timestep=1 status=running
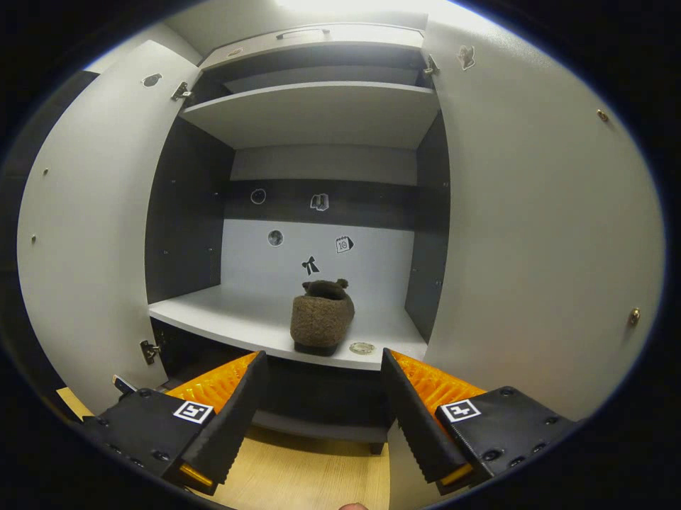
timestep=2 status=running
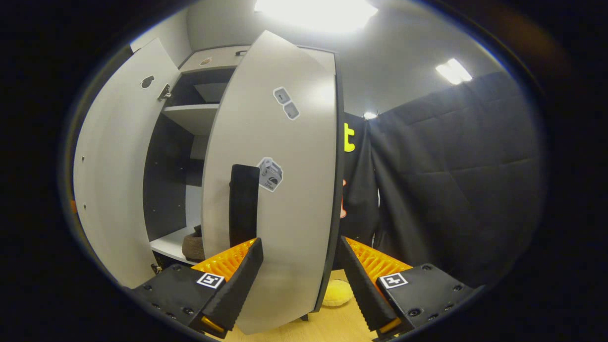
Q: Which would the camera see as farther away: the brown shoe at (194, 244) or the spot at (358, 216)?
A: The spot at (358, 216).
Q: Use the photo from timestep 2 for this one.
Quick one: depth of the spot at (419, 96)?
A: 80.4 centimetres.
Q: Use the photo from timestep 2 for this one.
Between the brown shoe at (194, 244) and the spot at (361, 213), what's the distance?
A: 100.2 centimetres.
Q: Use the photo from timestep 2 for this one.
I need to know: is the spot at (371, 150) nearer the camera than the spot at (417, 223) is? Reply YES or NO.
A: NO.
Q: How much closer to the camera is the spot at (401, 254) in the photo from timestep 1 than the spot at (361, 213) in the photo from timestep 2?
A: 49.7 centimetres.
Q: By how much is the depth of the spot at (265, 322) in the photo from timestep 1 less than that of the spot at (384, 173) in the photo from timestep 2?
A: 66.8 centimetres.
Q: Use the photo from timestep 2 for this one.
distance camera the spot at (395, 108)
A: 98.1 centimetres.
